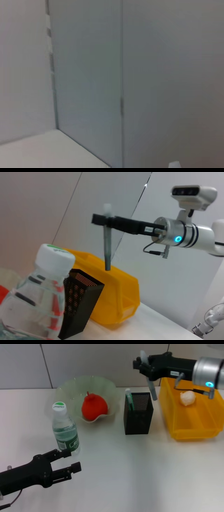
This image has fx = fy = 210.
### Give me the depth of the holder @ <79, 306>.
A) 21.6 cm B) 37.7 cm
B

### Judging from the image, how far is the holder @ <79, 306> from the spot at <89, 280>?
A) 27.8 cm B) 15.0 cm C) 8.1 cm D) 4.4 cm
C

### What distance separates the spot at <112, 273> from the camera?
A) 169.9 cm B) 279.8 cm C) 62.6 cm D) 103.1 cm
C

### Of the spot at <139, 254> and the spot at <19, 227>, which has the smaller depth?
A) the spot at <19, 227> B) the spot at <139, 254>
A

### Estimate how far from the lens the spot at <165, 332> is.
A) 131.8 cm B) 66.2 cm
B

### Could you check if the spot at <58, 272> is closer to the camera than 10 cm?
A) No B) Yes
A

